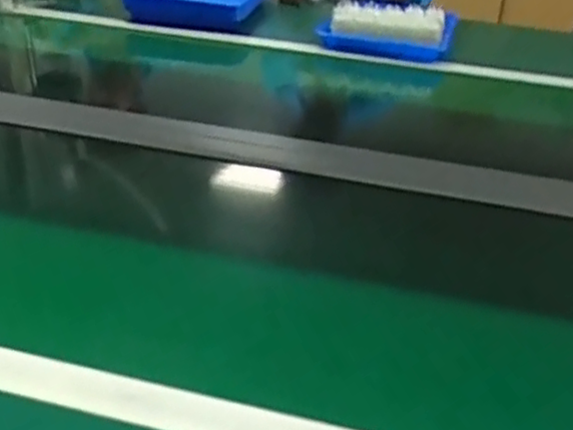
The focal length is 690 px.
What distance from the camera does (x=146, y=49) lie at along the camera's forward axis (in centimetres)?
154.3

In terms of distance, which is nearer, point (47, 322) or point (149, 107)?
point (47, 322)

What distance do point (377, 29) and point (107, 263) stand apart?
85.4cm

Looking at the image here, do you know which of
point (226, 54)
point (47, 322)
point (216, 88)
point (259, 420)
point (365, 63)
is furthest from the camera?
point (216, 88)

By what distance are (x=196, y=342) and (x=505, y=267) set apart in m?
0.382

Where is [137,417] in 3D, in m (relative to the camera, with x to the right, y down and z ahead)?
(-0.106, 0.144, 0.486)

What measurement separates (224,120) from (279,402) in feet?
5.809

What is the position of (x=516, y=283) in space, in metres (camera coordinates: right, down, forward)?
(0.279, 0.083, 0.839)

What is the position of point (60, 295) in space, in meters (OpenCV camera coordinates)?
(-0.243, 0.086, 0.739)

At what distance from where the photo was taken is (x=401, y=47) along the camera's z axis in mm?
1371

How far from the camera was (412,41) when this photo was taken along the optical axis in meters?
1.363

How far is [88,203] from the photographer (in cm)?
190.6

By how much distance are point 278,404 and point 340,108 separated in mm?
1451

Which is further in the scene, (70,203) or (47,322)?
(70,203)

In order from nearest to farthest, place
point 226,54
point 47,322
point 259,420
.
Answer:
point 259,420 → point 47,322 → point 226,54

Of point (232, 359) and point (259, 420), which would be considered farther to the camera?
point (232, 359)

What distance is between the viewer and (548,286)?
811mm

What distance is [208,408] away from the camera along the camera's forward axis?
49.6 centimetres

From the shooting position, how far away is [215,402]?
1.636 ft

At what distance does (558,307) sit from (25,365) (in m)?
0.596

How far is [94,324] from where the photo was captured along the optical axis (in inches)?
29.44

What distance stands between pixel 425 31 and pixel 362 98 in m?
0.675

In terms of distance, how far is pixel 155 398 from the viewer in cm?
50.1
